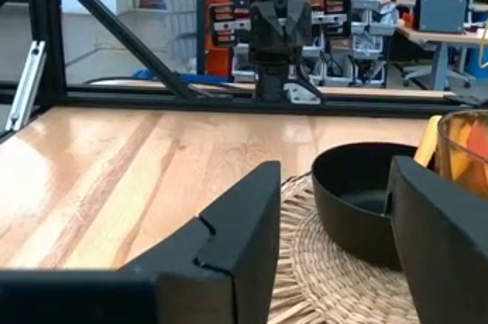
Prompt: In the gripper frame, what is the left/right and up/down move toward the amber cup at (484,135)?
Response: Right by 10.8 cm, down by 6.1 cm

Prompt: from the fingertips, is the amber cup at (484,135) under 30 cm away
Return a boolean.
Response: True

